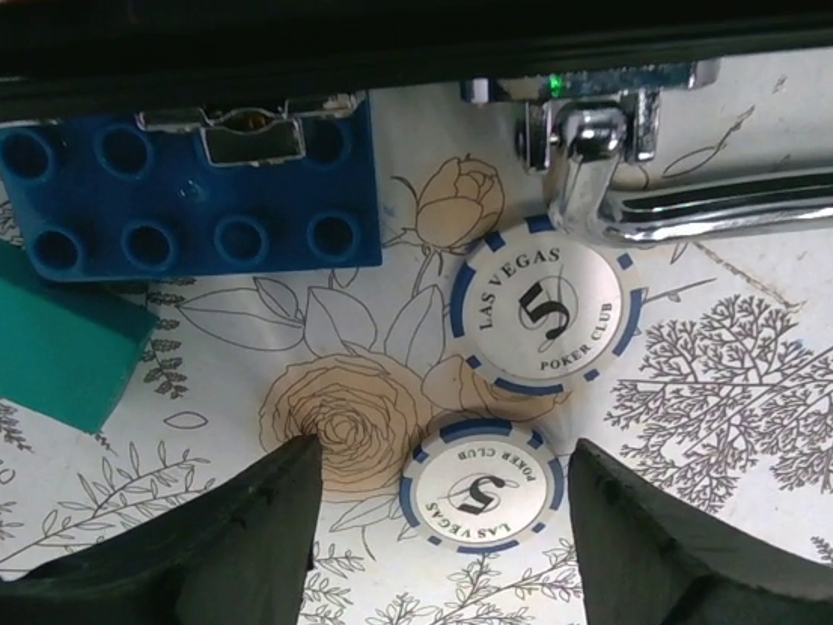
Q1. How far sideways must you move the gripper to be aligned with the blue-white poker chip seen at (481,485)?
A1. 1.0 centimetres right

